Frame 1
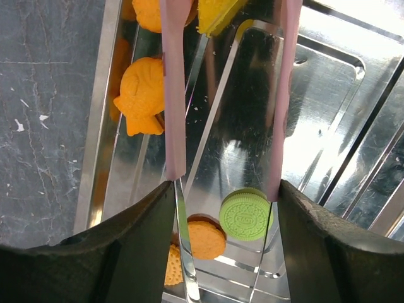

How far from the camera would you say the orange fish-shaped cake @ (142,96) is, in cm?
19.0 centimetres
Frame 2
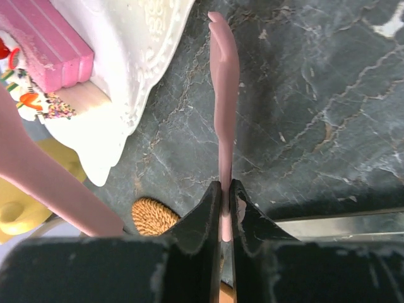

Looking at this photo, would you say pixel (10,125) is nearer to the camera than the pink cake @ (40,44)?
yes
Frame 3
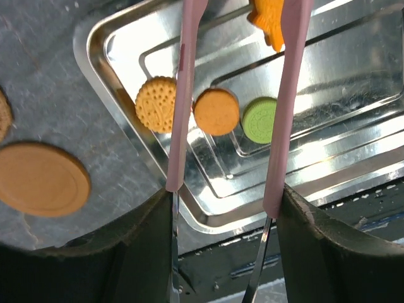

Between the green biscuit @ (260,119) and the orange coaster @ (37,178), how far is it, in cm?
22.2 centimetres
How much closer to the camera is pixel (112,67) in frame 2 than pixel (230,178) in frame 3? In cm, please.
11.7 centimetres
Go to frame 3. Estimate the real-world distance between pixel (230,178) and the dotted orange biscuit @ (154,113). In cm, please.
11.2 centimetres
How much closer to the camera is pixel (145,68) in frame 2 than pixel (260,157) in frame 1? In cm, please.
6.3 centimetres
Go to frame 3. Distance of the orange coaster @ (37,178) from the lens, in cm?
28.0 centimetres
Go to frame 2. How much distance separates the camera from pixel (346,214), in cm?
11.7 centimetres
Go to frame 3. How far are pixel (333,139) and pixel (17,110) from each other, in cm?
29.8 centimetres
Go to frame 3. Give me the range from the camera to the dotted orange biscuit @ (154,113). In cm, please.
24.0 centimetres
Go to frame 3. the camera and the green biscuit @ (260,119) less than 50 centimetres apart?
yes
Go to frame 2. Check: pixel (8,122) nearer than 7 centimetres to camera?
no
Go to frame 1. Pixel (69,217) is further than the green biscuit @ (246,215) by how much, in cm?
5.2 centimetres
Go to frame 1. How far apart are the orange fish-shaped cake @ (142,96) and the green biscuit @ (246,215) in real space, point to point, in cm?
12.1 centimetres
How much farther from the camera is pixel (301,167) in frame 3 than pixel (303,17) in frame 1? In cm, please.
12.8 centimetres
